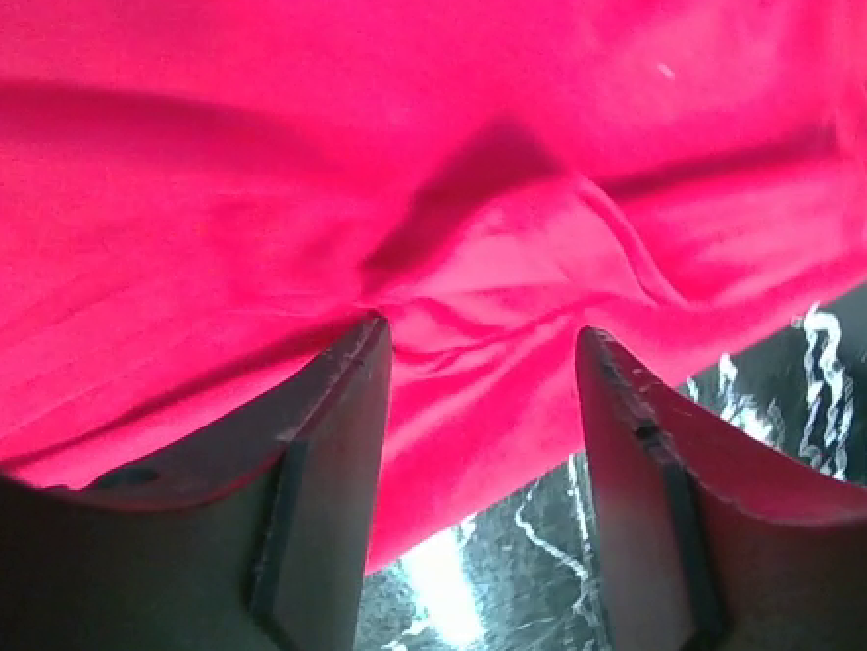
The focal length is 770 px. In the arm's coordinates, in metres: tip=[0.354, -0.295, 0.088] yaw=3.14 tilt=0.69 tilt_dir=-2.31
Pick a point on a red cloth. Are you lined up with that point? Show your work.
Red cloth: pixel (505, 59)
Going straight down, the gripper lands at: (377, 248)
Error right in the image ≈ 0.039 m
Error up in the image ≈ 0.044 m
Image right, in the arm's axes = (cos(yaw), sin(yaw)) = (cos(3.14), sin(3.14)) = (-1.000, 0.002)
Image up, in the arm's axes = (-sin(yaw), cos(yaw)) = (-0.002, -1.000)
Move = error right · image right + error up · image up = 0.039 · (-1.000, 0.002) + 0.044 · (-0.002, -1.000) = (-0.039, -0.044) m
Goal = tip + move = (0.354, -0.295) + (-0.039, -0.044) = (0.315, -0.339) m
Distance to move = √((-0.039)² + (-0.044)²) = 0.059 m
Lined up (within 0.02 m)? 0.059 ≥ 0.02, so no
